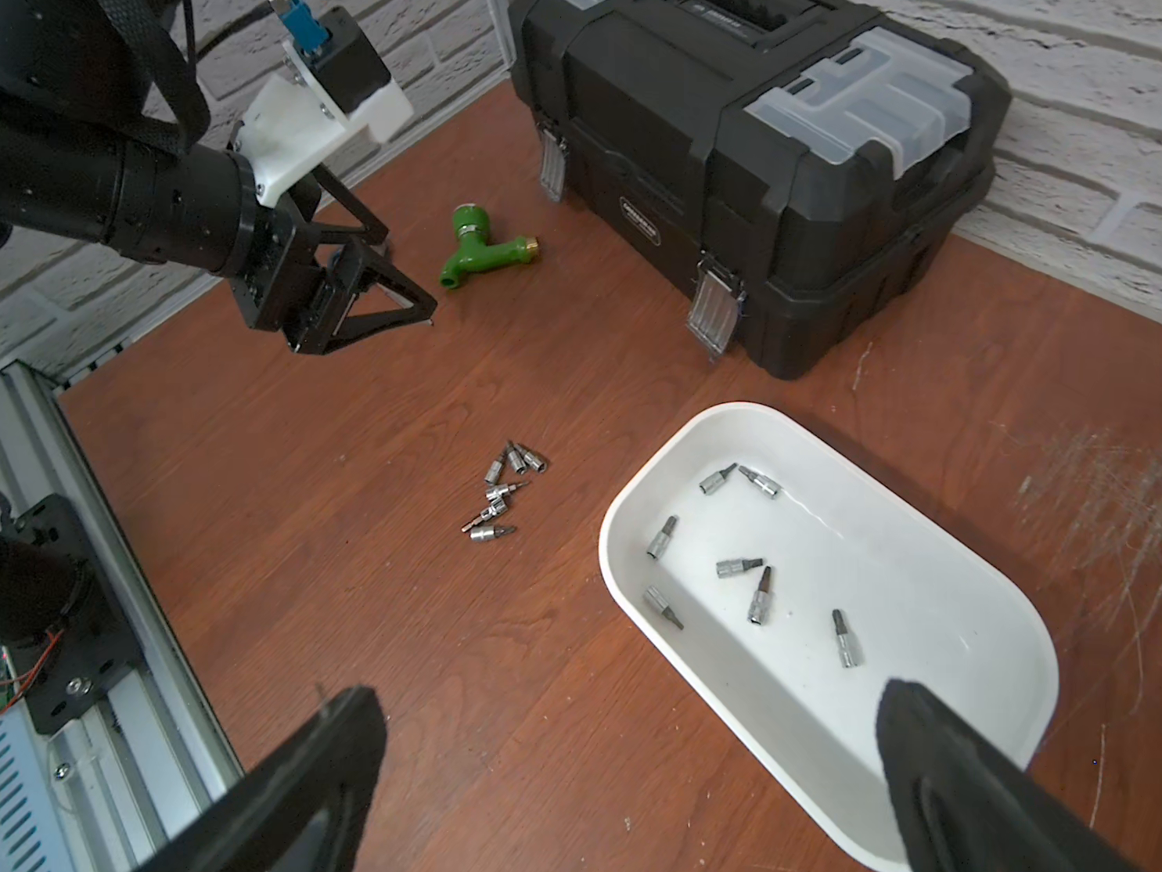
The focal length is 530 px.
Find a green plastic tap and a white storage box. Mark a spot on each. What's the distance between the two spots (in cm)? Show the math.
Green plastic tap: at (479, 255), depth ≈ 54.1 cm
White storage box: at (948, 627), depth ≈ 34.6 cm
Difference in the image plane ≈ 46.4 cm
Depth difference = 54.1 - 34.6 = 19.5 cm
Straight-line distance = sqrt(difference in the image plane^2 + depth difference^2) = sqrt(46.4^2 + 19.5^2) = 50.3 cm
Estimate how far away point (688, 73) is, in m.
0.379
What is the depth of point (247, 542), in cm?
43.9
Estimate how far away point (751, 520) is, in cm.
39.7
